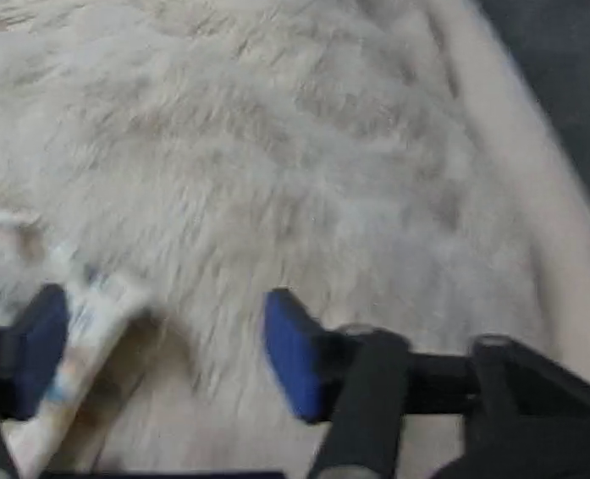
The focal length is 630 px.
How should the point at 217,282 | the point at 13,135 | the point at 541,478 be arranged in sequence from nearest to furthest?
1. the point at 541,478
2. the point at 217,282
3. the point at 13,135

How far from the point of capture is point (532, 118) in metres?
0.41

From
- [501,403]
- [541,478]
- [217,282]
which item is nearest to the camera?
[541,478]

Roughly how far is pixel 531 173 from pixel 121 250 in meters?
0.27

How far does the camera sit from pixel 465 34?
1.554 ft

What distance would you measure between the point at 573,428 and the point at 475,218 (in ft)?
0.76

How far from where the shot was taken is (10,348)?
93 mm

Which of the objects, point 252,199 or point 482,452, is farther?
point 252,199

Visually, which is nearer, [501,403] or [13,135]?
[501,403]

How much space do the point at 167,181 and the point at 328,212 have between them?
0.209 ft

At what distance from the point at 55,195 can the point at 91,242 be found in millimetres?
34

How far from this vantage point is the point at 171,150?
251 millimetres

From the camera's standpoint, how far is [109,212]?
0.24m

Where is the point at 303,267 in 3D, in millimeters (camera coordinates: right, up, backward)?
(3, -10, -219)

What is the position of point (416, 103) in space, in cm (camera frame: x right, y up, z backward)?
(6.9, 7.2, -33.7)

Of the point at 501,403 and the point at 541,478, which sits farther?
the point at 501,403

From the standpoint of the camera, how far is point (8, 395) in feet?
0.29

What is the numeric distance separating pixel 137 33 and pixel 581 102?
2.939 ft

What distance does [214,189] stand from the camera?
236 millimetres

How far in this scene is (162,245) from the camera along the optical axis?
225 mm

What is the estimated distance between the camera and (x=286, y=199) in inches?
9.33

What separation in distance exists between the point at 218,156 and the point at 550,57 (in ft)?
3.31

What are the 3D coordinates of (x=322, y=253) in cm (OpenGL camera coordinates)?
(1.0, -0.5, -22.4)
